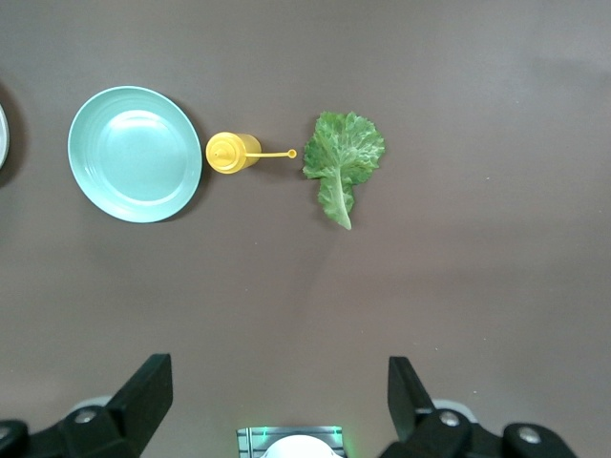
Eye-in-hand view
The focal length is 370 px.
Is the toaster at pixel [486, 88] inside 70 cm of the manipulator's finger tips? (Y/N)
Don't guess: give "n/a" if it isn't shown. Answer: n/a
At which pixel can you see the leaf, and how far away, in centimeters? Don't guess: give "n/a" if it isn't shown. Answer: [343, 160], 54.6 cm
